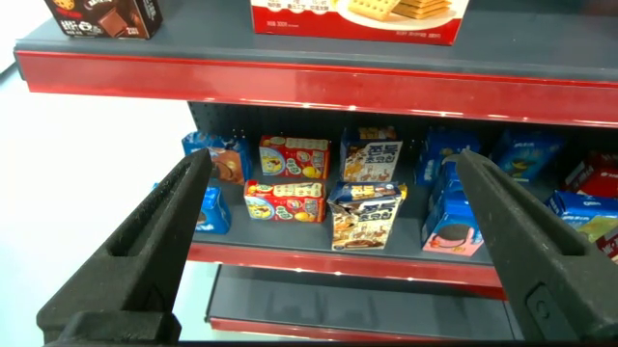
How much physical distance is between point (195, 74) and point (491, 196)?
0.236 meters

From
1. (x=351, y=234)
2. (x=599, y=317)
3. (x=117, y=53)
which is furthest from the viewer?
(x=351, y=234)

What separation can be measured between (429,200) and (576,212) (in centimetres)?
23.6

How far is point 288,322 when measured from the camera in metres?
0.829

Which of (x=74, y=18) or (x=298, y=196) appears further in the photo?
(x=298, y=196)

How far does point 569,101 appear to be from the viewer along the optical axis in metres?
0.269

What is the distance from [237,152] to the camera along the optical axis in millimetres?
613

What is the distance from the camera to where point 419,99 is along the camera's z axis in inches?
10.74

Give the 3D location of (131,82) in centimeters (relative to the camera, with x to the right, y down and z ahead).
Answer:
(-14.7, -7.9, 25.8)

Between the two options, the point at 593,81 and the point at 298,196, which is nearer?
the point at 593,81

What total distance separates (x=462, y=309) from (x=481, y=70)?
31.54 inches

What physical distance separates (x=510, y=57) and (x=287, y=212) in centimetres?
41.7

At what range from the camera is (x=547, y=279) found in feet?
0.253

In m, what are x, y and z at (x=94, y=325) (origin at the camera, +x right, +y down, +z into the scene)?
(-0.043, 0.030, 0.062)

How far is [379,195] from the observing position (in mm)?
487

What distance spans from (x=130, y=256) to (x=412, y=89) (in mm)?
251

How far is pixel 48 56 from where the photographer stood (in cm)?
25.1

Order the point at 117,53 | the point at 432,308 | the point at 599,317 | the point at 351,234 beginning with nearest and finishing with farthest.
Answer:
the point at 599,317 < the point at 117,53 < the point at 351,234 < the point at 432,308

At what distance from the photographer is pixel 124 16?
253mm

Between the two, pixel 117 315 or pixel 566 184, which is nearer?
pixel 117 315

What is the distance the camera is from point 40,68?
0.837ft

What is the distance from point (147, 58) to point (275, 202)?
1.181ft

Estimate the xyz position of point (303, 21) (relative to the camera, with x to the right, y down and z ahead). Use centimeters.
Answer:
(-0.4, -14.1, 28.2)
